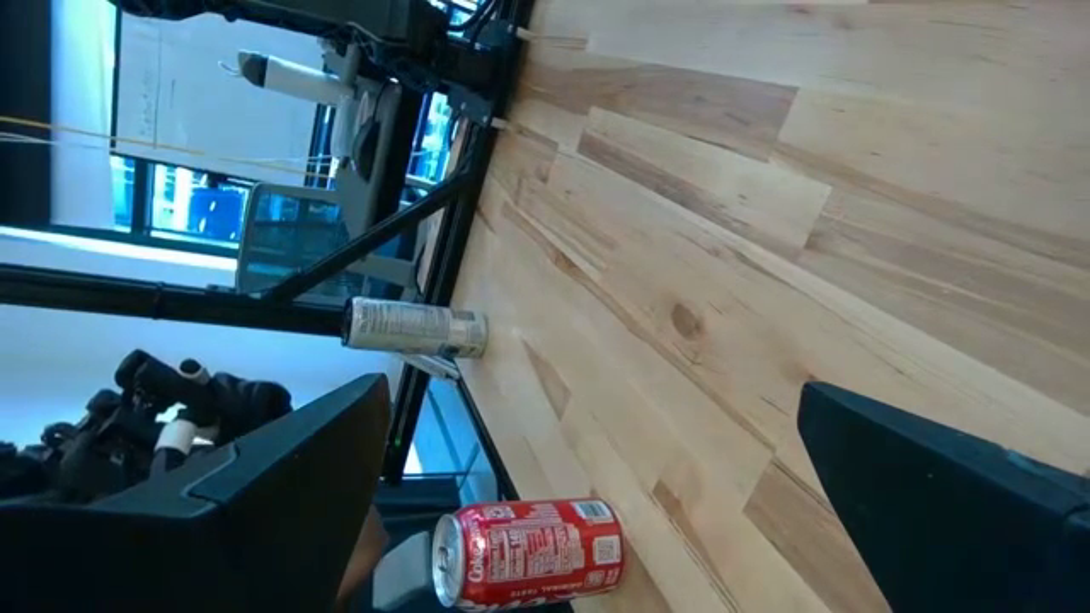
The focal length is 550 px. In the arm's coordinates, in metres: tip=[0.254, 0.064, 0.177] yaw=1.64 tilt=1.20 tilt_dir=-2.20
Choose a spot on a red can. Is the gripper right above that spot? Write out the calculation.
Red can: at (523, 554)
Spot straight below the gripper: (1064, 430)
Gap right in the picture ≈ -0.250 m
Gap up in the picture ≈ -0.065 m
Picture right, in the arm's axes = (cos(yaw), sin(yaw)) = (cos(1.64), sin(1.64)) = (-0.069, 0.998)
Picture up, in the arm's axes = (-sin(yaw), cos(yaw)) = (-0.998, -0.069)
Move = gap right * picture right + gap up * picture up = -0.250 * (-0.069, 0.998) + (-0.065) * (-0.998, -0.069) = (0.082, -0.245) m
New position = tip + move = (0.254, 0.064) + (0.082, -0.245) = (0.336, -0.181) m
Length of the move = sqrt(0.082^2 + (-0.245)^2) = 0.258 m
Lined up (within 0.02 m)? 0.258 >= 0.02, so no
